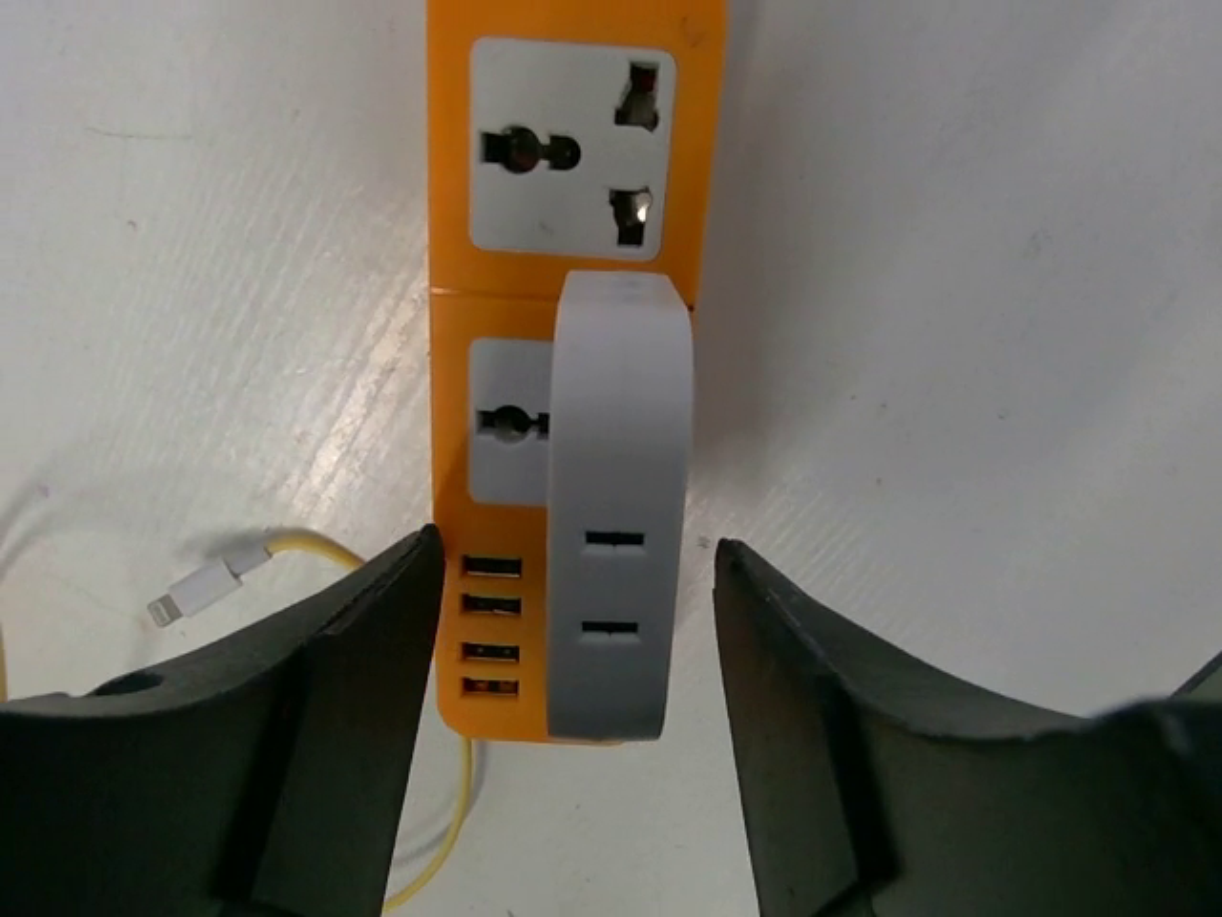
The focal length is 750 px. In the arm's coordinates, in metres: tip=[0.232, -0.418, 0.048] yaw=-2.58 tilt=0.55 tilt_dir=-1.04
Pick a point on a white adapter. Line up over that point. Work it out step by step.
White adapter: at (621, 352)
Going straight down, the gripper lands at: (578, 552)
Error right in the image ≈ 0.007 m
Error up in the image ≈ 0.050 m
Image right, in the arm's axes = (cos(yaw), sin(yaw)) = (cos(-2.58), sin(-2.58)) = (-0.846, -0.533)
Image up, in the arm's axes = (-sin(yaw), cos(yaw)) = (0.533, -0.846)
Move = error right × image right + error up × image up = 0.007 × (-0.846, -0.533) + 0.050 × (0.533, -0.846) = (0.021, -0.046) m
New position = tip + move = (0.232, -0.418) + (0.021, -0.046) = (0.253, -0.464) m
Length of the move = √(0.021² + (-0.046)²) = 0.051 m
Lined up already (within 0.02 m)? 0.051 ≥ 0.02, so no
